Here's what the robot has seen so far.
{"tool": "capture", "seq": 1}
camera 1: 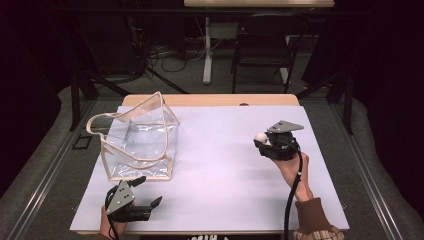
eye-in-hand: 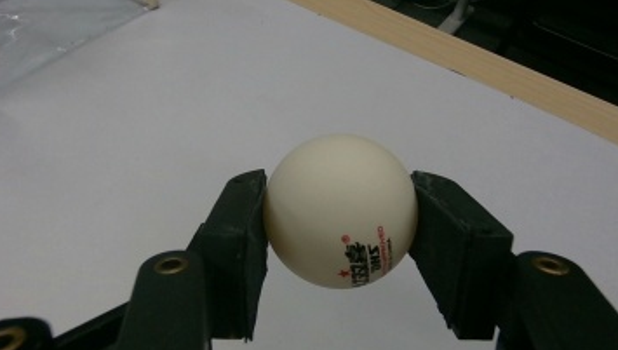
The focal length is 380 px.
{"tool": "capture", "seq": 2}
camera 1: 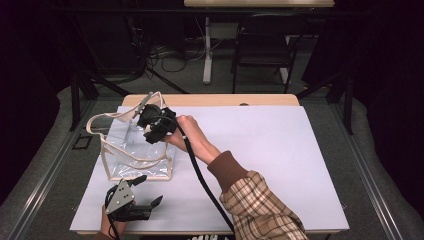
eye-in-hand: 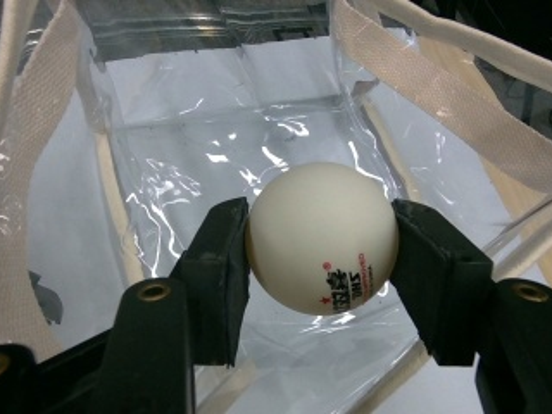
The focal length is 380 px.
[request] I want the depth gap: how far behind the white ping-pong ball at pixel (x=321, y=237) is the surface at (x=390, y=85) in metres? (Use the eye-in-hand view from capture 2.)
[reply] 0.15 metres
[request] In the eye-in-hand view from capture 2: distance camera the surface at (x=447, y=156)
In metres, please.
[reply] 0.37 metres
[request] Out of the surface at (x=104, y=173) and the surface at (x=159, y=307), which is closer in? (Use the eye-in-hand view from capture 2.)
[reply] the surface at (x=159, y=307)
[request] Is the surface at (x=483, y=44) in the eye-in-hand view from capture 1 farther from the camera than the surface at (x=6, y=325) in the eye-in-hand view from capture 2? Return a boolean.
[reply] true
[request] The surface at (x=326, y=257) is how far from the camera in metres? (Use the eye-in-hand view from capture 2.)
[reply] 0.08 metres
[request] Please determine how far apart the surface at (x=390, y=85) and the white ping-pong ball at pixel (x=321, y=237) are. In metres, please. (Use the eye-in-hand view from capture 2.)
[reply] 0.18 metres
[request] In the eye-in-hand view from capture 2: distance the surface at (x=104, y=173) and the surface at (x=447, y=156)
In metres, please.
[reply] 0.31 metres
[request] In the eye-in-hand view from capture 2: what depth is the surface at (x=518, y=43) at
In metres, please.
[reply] 1.33 metres
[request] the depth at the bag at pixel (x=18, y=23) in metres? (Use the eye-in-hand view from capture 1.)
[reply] 0.33 metres
